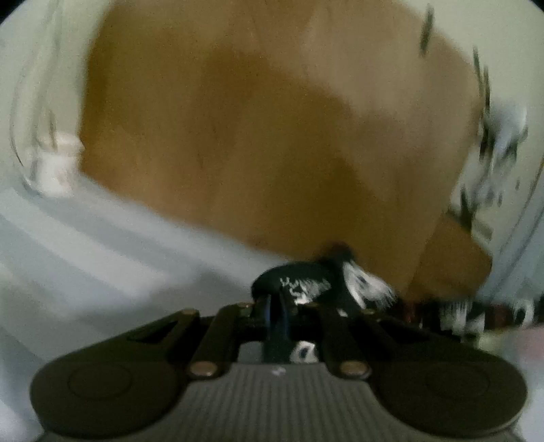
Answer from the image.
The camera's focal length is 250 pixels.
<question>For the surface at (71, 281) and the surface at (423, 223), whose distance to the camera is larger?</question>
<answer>surface at (423, 223)</answer>
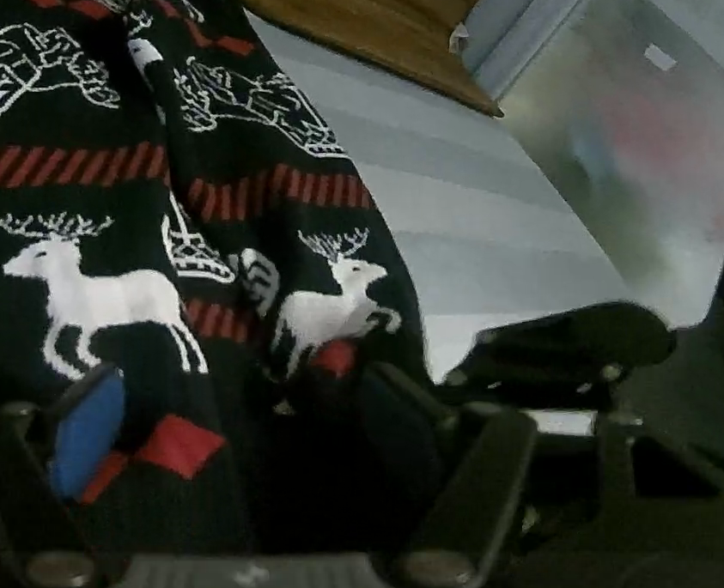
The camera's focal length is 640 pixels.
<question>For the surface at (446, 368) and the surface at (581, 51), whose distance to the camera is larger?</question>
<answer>surface at (581, 51)</answer>
